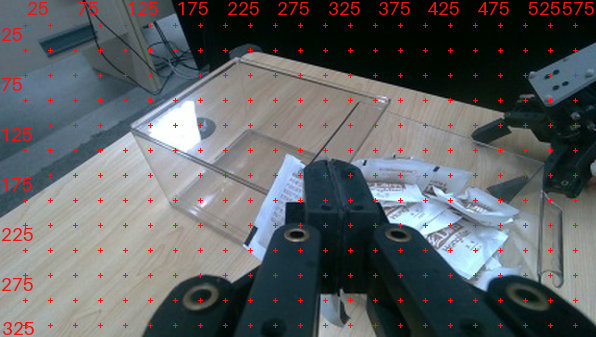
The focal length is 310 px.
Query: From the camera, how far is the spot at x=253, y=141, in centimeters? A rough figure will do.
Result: 42 cm
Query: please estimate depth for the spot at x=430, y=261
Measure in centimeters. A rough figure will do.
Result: 6 cm
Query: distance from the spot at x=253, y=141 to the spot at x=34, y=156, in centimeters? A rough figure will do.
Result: 138 cm
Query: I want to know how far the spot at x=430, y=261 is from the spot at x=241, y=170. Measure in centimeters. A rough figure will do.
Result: 34 cm
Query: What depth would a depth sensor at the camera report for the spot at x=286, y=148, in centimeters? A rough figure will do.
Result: 41 cm
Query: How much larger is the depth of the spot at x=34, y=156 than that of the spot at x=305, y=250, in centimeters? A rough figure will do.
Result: 123 cm
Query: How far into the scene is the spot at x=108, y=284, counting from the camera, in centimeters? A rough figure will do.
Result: 28 cm
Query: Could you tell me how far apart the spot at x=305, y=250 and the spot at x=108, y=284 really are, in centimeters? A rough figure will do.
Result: 29 cm
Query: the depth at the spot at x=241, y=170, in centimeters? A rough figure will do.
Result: 38 cm
